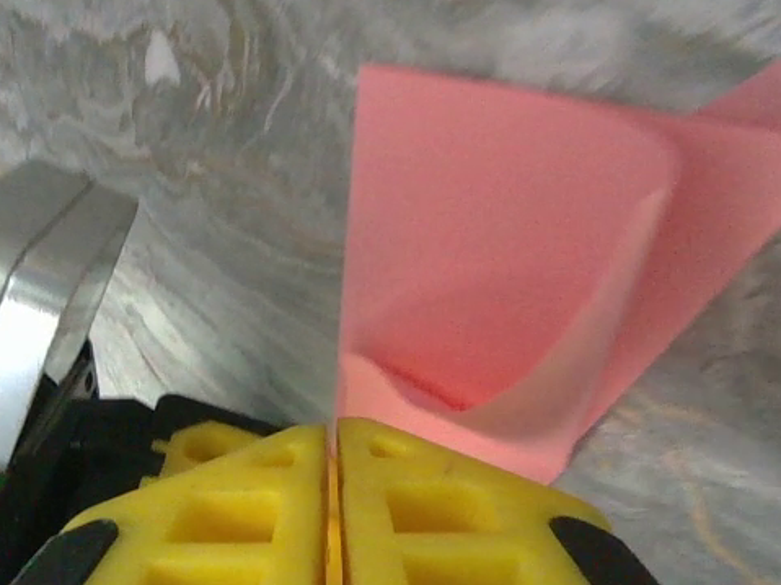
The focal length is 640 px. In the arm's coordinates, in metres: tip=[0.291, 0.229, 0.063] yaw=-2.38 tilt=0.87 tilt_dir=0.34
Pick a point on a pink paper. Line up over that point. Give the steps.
Pink paper: at (540, 238)
Going straight down, the gripper lands at: (503, 369)
Offset right in the image ≈ 0.007 m
Offset up in the image ≈ 0.026 m
Image right, in the arm's axes = (cos(yaw), sin(yaw)) = (cos(-2.38), sin(-2.38)) = (-0.724, -0.690)
Image up, in the arm's axes = (-sin(yaw), cos(yaw)) = (0.690, -0.724)
Move = offset right × image right + offset up × image up = 0.007 × (-0.724, -0.690) + 0.026 × (0.690, -0.724) = (0.013, -0.024) m
New position = tip + move = (0.291, 0.229) + (0.013, -0.024) = (0.304, 0.205) m
Distance to move = √(0.013² + (-0.024)²) = 0.027 m
Already lined up (within 0.02 m)? 0.027 ≥ 0.02, so no
